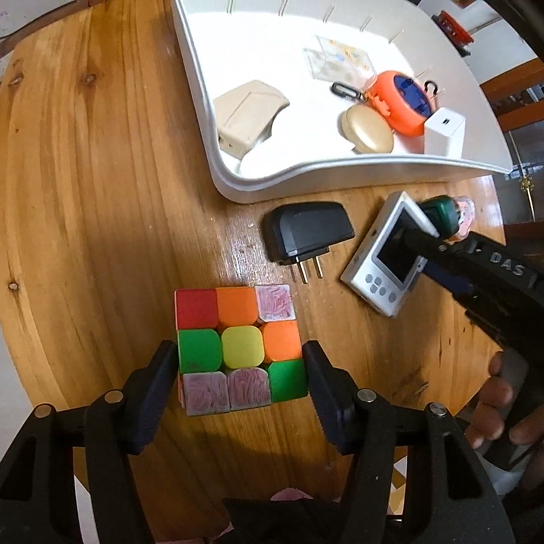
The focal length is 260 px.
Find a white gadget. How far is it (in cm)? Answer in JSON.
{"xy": [382, 274], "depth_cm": 16.7}
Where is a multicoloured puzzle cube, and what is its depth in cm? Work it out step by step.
Location: (238, 337)
Edges: (178, 353), (300, 346)
Apparent size = sqrt((300 - 178)**2 + (353 - 346)**2) = 122 px
Real size ~ 5.1 cm
Distance from the camera = focal length * real size / apparent size = 260 * 5.1 / 122 = 10.9 cm
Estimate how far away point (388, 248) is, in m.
0.167
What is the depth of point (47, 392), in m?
0.150
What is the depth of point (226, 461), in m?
0.176
